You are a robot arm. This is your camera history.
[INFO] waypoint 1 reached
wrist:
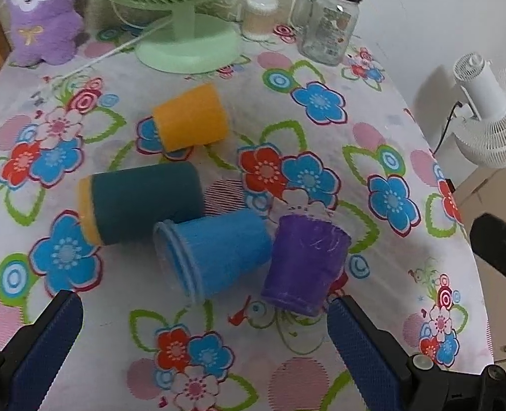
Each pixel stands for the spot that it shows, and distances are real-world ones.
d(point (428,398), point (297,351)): 21.6 centimeters
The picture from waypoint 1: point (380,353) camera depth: 7.9 centimeters
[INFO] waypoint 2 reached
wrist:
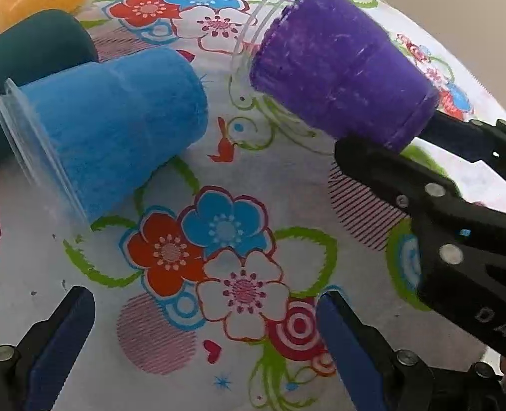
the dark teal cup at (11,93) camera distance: 7.5 centimeters
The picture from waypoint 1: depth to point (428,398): 5.7 centimeters
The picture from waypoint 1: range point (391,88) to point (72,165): 51.8 centimeters
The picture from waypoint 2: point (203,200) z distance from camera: 15.0 centimeters
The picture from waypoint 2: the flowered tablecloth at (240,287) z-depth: 13.7 centimeters
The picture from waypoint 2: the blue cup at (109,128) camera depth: 9.5 centimeters
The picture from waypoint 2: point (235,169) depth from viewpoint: 16.1 centimeters
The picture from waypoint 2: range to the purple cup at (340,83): 11.0 centimeters
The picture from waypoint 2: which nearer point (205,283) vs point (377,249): point (205,283)
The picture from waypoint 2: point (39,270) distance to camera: 11.9 centimeters
